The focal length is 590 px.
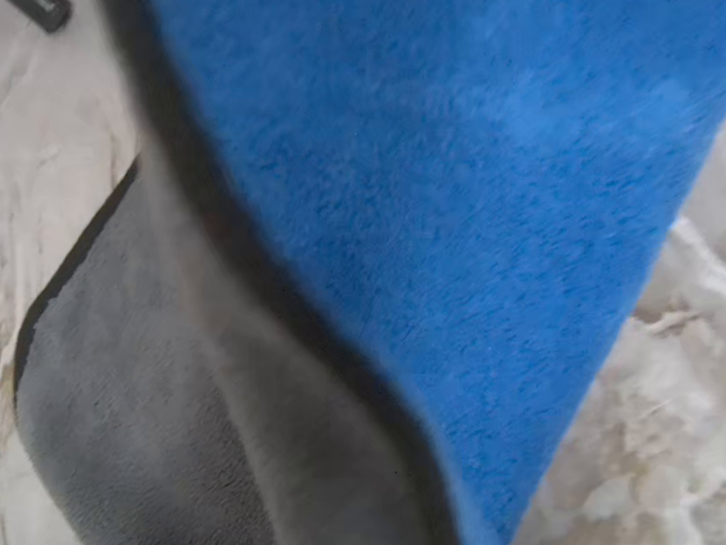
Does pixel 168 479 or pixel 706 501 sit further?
pixel 168 479

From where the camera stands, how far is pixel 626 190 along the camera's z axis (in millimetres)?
127

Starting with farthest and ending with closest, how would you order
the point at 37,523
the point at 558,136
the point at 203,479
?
the point at 37,523
the point at 203,479
the point at 558,136

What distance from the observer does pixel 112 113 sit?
0.750ft

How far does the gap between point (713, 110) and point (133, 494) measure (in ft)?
0.643

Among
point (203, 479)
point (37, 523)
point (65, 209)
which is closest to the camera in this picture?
point (203, 479)

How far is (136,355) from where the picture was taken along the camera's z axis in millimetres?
205

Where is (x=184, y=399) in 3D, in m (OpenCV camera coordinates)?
(-0.059, 0.040, 0.193)

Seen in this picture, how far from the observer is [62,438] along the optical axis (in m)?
0.212

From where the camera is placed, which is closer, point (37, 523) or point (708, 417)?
point (708, 417)

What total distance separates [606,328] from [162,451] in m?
0.144

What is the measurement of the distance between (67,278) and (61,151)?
1.92 inches

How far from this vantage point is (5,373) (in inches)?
9.00

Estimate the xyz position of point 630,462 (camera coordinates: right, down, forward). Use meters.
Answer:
(0.065, 0.044, 0.141)

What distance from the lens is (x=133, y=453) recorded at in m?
0.198

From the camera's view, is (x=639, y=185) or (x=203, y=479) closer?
(x=639, y=185)

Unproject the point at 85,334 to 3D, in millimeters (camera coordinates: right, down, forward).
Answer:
(-103, 22, 216)

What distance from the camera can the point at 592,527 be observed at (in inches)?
5.55

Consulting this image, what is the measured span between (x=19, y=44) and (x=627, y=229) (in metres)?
0.253

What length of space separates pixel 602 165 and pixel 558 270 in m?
0.023

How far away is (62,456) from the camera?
0.210 m

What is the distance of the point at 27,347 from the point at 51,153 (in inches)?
2.86

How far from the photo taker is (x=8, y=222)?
0.242 m
